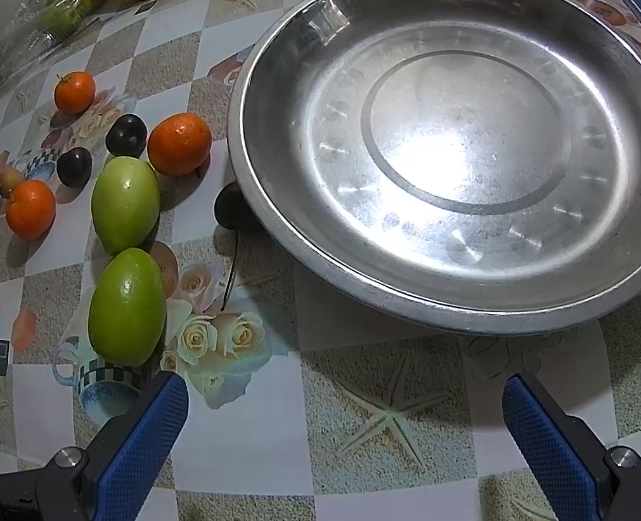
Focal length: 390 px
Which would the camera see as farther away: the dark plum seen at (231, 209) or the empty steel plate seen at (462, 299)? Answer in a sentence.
Ranking the dark plum seen at (231, 209) and the empty steel plate seen at (462, 299) by depth, the farther comes out as the dark plum.

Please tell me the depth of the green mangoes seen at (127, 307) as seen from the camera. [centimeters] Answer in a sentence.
The green mangoes seen at (127, 307) sits 15.4 centimeters from the camera.

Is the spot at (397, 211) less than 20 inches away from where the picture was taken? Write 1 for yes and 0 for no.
1

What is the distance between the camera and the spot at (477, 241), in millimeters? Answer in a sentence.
From where the picture was taken, the spot at (477, 241) is about 163 millimeters away.

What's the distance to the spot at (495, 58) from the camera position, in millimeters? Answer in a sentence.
From where the picture was taken, the spot at (495, 58) is about 197 millimeters away.

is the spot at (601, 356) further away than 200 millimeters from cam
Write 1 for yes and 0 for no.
0

